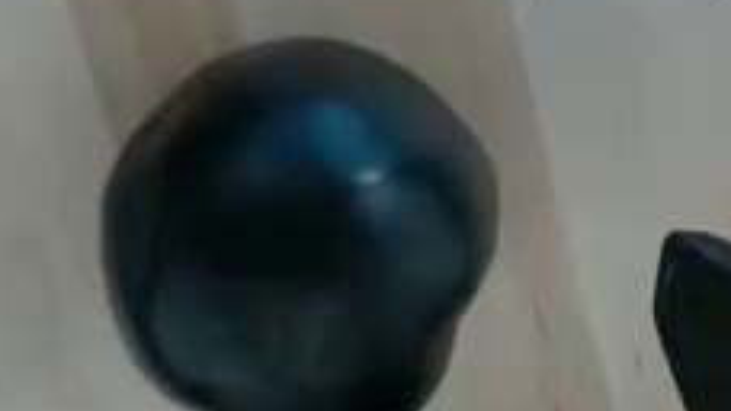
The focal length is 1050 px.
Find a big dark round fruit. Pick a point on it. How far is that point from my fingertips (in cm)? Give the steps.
Where the fingertips would meet: at (342, 294), depth ≈ 10.9 cm
Big dark round fruit: at (299, 197), depth ≈ 13.3 cm
Forward = object depth - fingertip depth = 13.3 - 10.9 = 2.4 cm
Right of the fingertips ≈ -0.3 cm
Down from the fingertips ≈ -0.8 cm
Total distance = sqrt(forward^2 + right^2 + down^2) = sqrt(2.4^2 + (-0.3)^2 + (-0.8)^2) = 2.5 cm
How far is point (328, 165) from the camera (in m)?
0.134
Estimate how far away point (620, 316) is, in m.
0.176
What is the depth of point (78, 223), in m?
0.181
